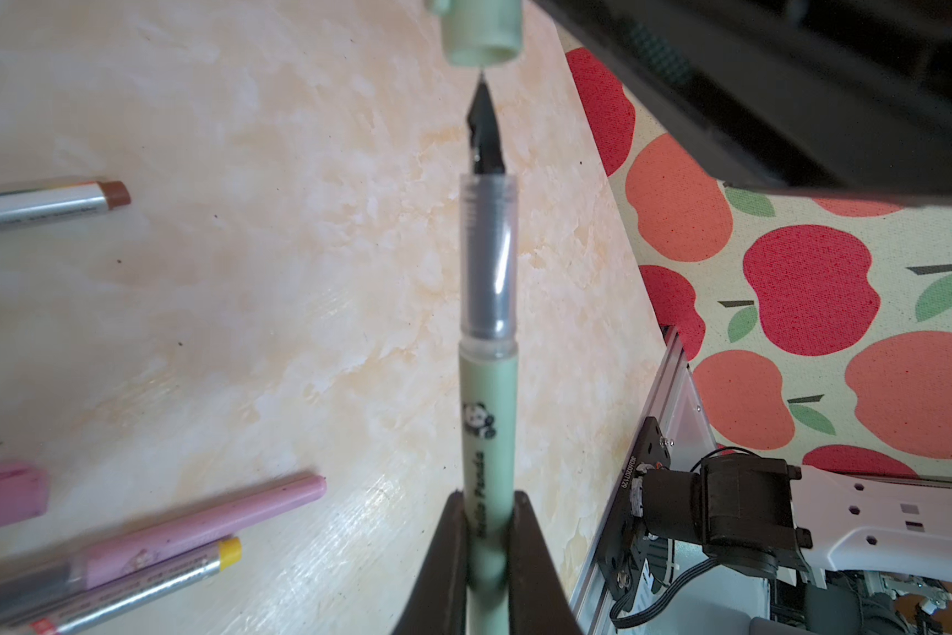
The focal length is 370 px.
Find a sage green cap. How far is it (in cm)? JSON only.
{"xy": [479, 26], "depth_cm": 5.5}
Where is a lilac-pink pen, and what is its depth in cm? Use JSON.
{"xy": [212, 517], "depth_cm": 14.8}
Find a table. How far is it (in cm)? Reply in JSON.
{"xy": [195, 288], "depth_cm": 16.4}
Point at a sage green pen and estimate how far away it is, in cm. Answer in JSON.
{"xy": [487, 410], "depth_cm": 7.1}
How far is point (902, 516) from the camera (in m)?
0.263
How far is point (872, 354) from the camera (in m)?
0.502
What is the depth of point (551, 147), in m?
0.432
